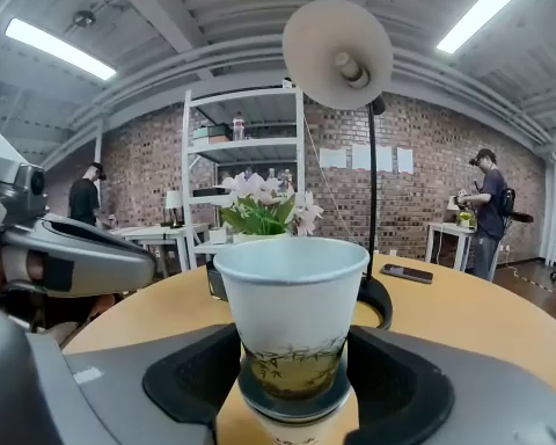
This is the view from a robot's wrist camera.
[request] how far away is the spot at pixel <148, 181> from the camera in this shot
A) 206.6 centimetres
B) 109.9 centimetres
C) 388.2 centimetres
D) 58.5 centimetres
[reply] A
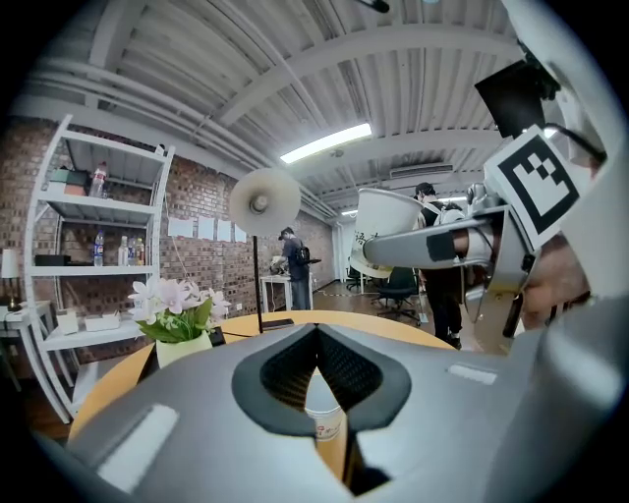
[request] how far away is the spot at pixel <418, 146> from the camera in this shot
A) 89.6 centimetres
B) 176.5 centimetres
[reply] B
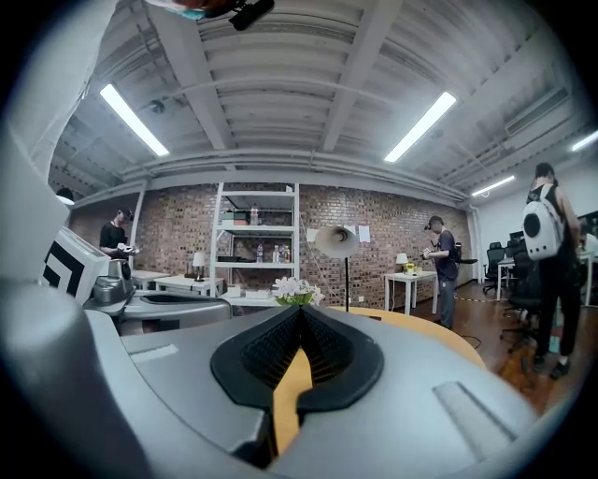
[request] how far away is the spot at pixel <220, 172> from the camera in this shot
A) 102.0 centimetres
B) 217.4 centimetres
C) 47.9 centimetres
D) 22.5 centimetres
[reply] B
